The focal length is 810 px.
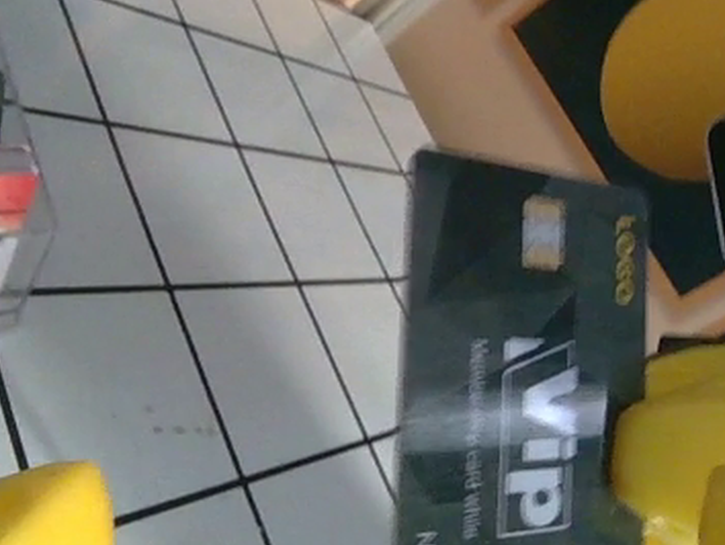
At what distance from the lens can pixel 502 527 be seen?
12.8 cm

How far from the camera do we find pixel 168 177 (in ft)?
1.468

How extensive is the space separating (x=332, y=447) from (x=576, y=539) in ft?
1.007

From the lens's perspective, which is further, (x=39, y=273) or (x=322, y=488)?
(x=322, y=488)

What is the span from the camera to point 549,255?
0.431 feet

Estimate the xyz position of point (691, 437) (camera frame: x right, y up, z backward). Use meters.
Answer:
(0.055, -0.028, -0.136)

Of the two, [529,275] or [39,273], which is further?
[39,273]

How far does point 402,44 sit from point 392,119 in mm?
171

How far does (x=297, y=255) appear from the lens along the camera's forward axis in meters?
0.500

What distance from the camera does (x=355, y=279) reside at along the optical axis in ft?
1.754

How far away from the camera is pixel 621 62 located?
72.7cm

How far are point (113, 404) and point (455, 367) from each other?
25.4 cm

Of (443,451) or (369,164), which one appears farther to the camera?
(369,164)

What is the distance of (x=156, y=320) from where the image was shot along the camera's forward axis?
38.8 cm

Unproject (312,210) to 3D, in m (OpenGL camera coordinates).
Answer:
(-0.033, 0.042, -0.540)

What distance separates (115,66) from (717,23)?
512 mm

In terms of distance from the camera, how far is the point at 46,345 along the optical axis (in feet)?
1.101

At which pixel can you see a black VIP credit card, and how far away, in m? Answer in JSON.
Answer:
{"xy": [529, 431], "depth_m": 0.130}

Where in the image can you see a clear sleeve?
[17, 269]
